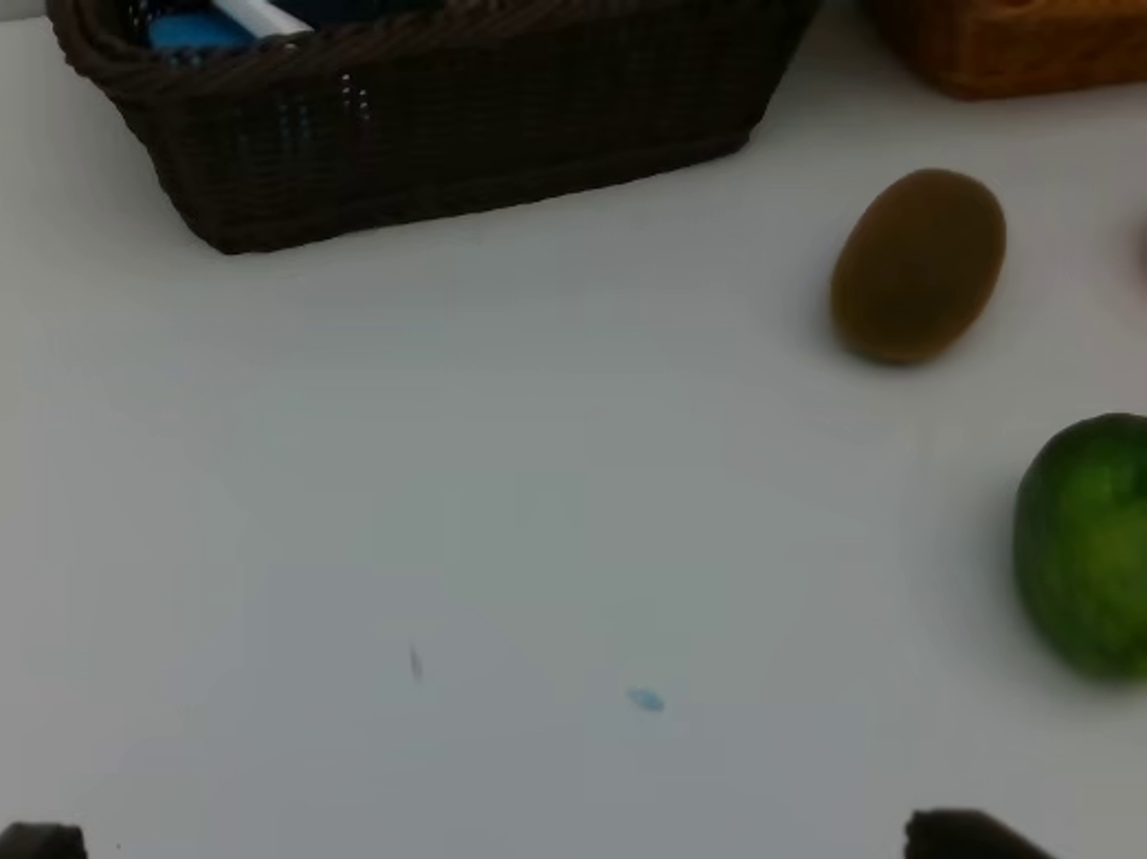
Camera distance of the kiwi near (921, 264)?
A: 464 millimetres
B: 331 millimetres
C: 915 millimetres
D: 652 millimetres
-> A
Would you mind estimating how wide the kiwi near (921, 264) is?
A: 32 millimetres
B: 54 millimetres
-> B
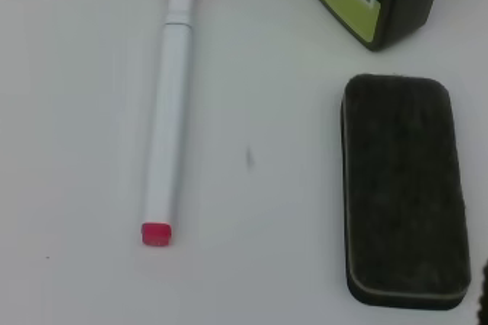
Camera distance of the black eraser near (404, 189)?
A: 178 millimetres
B: 383 millimetres
C: 1768 millimetres
D: 823 millimetres
-> B
Would you mind estimating how wide the black eraser near (404, 189) is?
A: 51 millimetres
B: 81 millimetres
C: 20 millimetres
D: 32 millimetres
-> A
